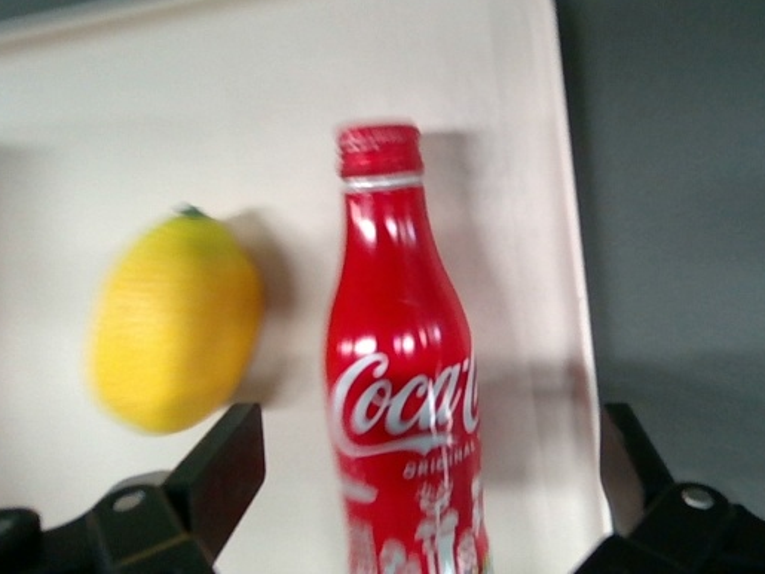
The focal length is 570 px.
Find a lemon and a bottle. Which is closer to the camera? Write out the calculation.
Lemon: pixel (178, 314), depth: about 20.6 cm
Bottle: pixel (400, 357), depth: about 17.8 cm
Depths: 17.8 < 20.6
Answer: bottle
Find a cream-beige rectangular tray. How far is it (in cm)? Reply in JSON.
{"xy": [205, 91], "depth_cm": 26.1}
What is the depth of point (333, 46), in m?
0.247
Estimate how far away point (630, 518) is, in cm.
10.8
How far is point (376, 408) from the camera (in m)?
0.178
